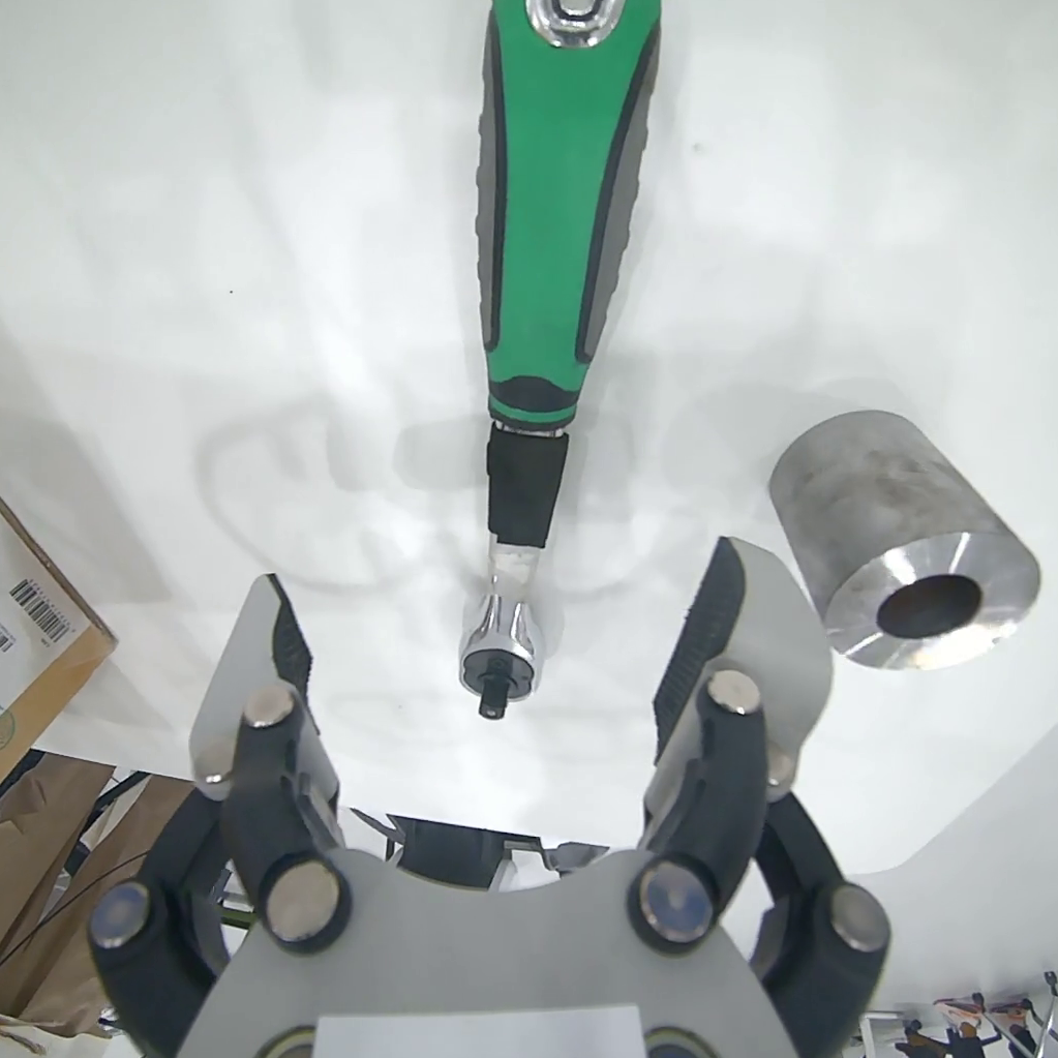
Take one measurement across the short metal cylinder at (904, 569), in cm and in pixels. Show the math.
True span ≈ 6.2 cm
Edge pixels: (791, 444), (982, 654)
Span in pixels = √((982 - 791)² + (654 - 444)²) = 284 px
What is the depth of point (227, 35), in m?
0.094
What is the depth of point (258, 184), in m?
0.113
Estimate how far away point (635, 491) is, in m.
0.148
